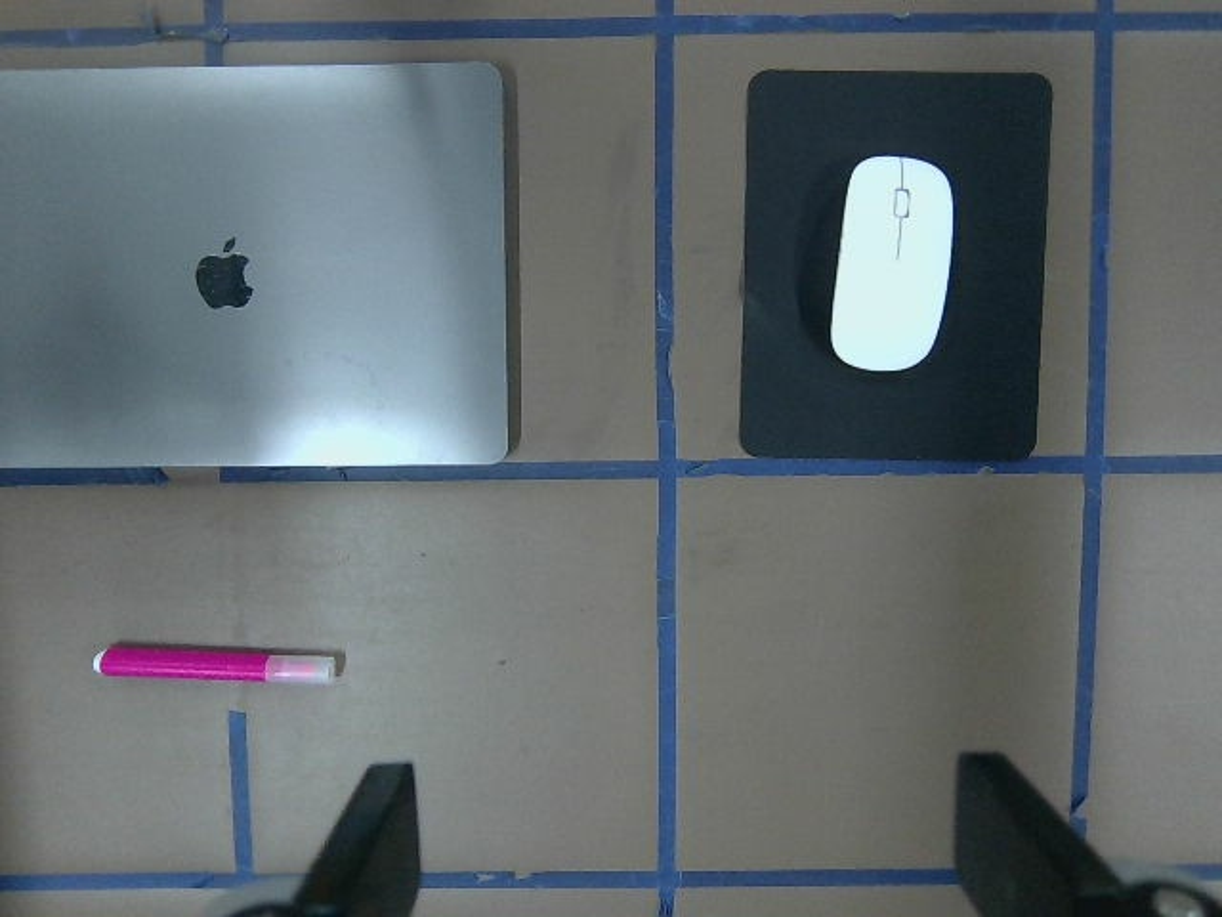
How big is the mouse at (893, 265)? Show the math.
Physical span ≈ 11.1 cm
Opposite edges: (880, 370), (907, 160)
Apparent span = √((907 - 880)² + (370 - 160)²) = 212 px
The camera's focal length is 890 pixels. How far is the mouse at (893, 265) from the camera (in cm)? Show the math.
Distance from the camera = focal length · physical span / apparent span = 890 · 11.1 / 212 = 46.6 cm
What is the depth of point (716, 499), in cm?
50.2
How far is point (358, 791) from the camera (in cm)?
13.4
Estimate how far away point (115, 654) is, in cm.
50.3
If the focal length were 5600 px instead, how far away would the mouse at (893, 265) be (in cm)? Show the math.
Distance from the camera = focal length · physical span / apparent span = 5600 · 11.1 / 212 = 293.2 cm
